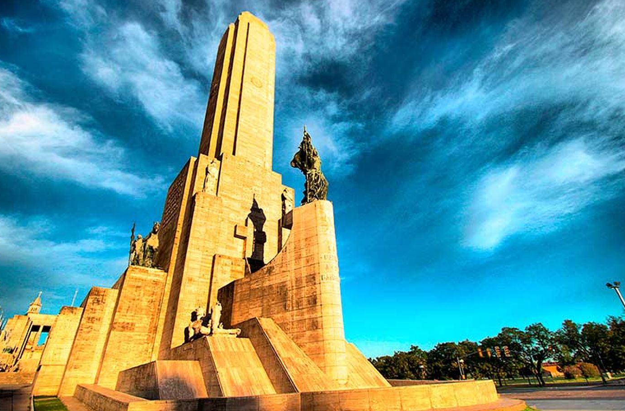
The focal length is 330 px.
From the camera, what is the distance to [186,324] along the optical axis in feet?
62.7

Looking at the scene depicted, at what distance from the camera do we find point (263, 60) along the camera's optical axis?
35.5m

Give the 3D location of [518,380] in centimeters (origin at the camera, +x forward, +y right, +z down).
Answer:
(7242, 4514, 3831)

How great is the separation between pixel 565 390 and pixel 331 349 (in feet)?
91.2

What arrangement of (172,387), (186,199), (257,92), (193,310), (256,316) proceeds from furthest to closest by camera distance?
(257,92)
(186,199)
(193,310)
(256,316)
(172,387)

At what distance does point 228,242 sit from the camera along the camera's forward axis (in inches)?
907

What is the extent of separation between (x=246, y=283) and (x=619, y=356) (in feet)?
153

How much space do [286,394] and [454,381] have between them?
499 cm

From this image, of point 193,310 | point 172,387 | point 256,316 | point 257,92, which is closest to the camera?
point 172,387

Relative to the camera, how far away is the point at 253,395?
9.82 meters

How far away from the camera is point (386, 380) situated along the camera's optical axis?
13655 mm

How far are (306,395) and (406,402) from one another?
2.87m

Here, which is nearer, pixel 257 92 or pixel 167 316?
pixel 167 316

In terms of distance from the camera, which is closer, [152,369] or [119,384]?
[152,369]

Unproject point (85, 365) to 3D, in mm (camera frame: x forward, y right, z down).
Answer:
(19158, -13094, 9239)

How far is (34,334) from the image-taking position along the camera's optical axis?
54.4m

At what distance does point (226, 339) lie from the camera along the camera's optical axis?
1299 centimetres

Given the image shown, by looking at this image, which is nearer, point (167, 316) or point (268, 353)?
point (268, 353)

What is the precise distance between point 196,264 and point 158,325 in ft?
14.1

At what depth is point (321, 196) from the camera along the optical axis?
16407 mm

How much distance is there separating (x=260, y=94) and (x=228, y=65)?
17.1 feet

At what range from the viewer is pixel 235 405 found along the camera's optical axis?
8.65m

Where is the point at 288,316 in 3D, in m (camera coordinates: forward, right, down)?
(13.62, -0.98, 4.56)
